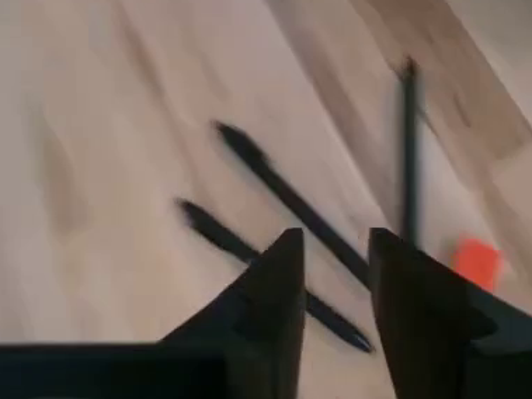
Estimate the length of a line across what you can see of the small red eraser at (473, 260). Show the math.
Actual size ~ 2.4 cm
Edges: (453, 251), (500, 272)
Size in the image = sqrt((500 - 453)**2 + (272 - 251)**2) = 51 px
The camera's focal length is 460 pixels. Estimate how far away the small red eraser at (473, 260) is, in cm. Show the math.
Distance from the camera = focal length * actual size / size in the image = 460 * 2.4 / 51 = 21.6 cm
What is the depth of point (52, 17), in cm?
34.5
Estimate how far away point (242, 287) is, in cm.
7.3
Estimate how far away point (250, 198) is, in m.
0.274
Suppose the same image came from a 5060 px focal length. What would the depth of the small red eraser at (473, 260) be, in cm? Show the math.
Distance from the camera = focal length * actual size / size in the image = 5060 * 2.4 / 51 = 238.1 cm
